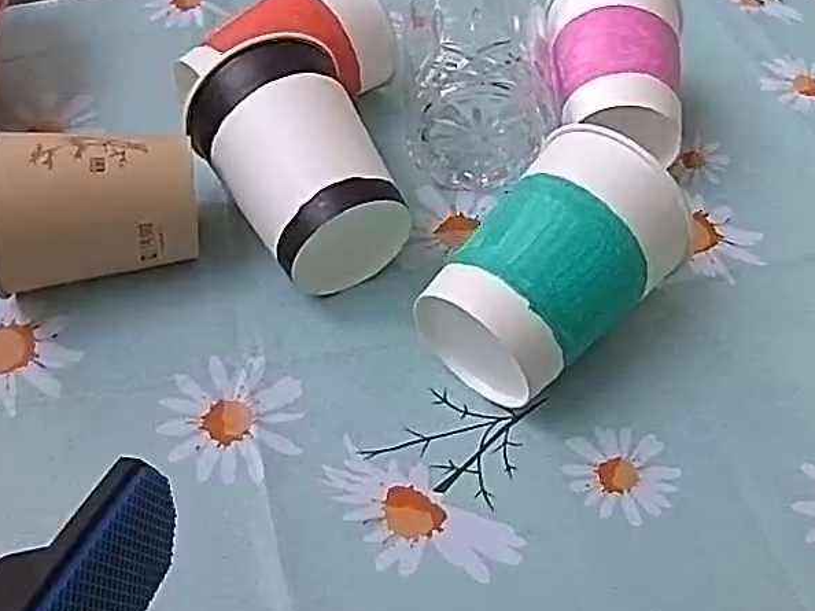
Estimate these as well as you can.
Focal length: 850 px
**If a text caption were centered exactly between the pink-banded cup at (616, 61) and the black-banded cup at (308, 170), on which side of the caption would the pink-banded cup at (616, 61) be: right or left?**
right

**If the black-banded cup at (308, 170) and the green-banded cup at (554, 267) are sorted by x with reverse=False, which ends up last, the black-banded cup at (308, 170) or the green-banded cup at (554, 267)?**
the green-banded cup

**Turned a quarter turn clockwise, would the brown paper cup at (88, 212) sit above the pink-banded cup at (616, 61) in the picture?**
yes

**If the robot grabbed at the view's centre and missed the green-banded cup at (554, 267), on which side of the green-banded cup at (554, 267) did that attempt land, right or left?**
left

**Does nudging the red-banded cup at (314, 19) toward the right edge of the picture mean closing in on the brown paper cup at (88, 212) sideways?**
no

